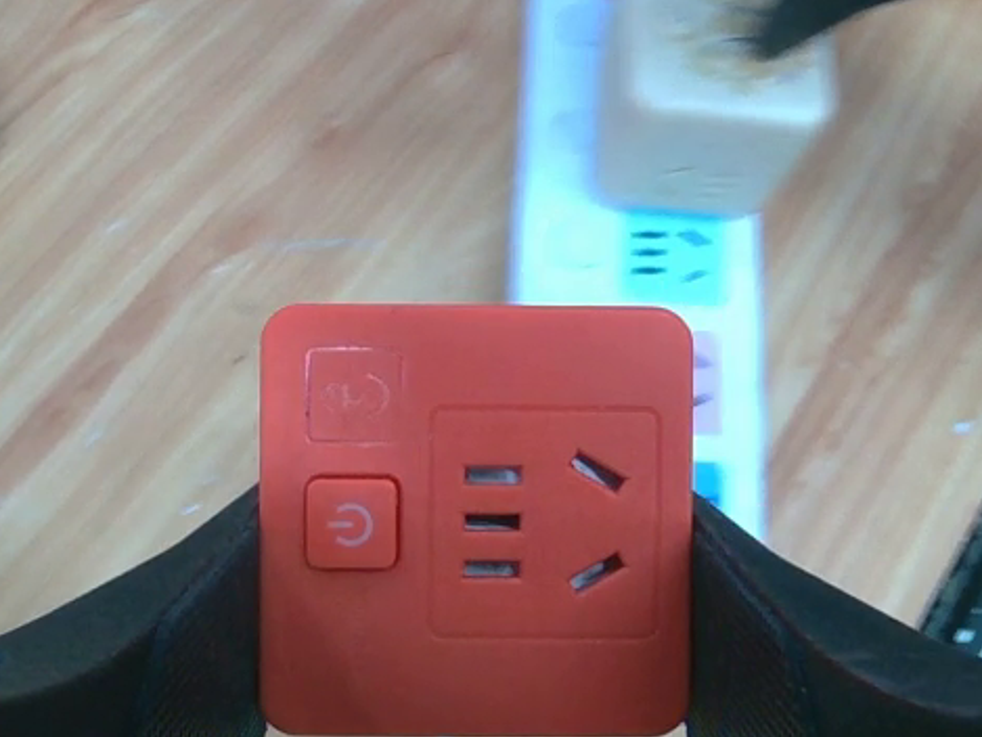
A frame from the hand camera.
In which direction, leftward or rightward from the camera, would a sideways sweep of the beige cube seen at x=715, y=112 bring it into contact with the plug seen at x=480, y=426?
leftward
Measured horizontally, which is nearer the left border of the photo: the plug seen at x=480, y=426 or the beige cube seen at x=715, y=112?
the plug
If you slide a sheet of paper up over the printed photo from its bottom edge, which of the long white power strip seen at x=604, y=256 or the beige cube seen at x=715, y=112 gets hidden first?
the long white power strip
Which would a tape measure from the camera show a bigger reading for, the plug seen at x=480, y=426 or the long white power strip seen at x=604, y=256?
the long white power strip
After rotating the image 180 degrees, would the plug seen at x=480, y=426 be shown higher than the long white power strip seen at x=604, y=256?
yes
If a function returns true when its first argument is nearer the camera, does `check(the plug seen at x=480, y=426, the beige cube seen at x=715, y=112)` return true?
yes
